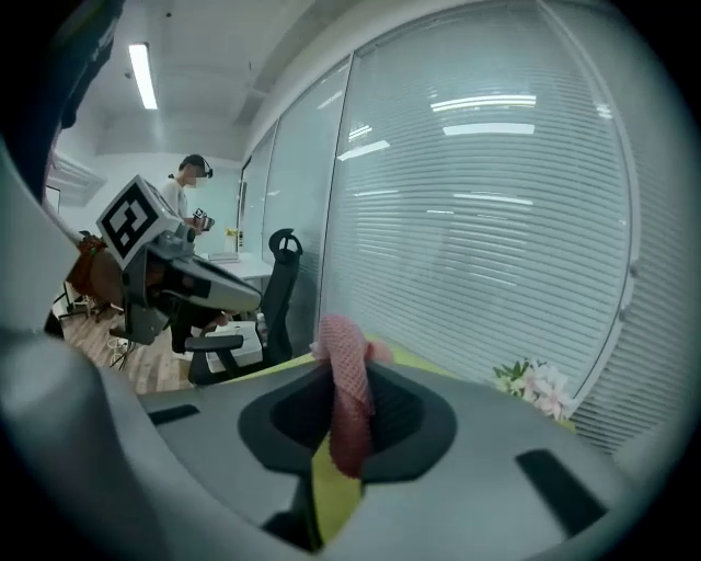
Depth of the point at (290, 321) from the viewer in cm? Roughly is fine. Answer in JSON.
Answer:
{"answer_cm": 113}
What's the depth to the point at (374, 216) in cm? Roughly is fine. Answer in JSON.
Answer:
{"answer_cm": 59}
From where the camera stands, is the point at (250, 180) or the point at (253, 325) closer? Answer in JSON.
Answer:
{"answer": "point at (253, 325)"}
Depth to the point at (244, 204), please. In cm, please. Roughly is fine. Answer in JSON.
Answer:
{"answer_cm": 195}
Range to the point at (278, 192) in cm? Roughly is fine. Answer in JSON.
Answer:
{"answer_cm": 113}
